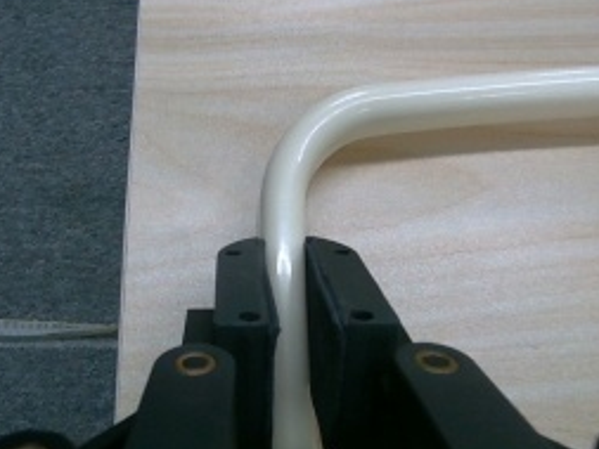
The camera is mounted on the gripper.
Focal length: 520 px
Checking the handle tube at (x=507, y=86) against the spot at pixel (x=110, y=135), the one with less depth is the handle tube at (x=507, y=86).
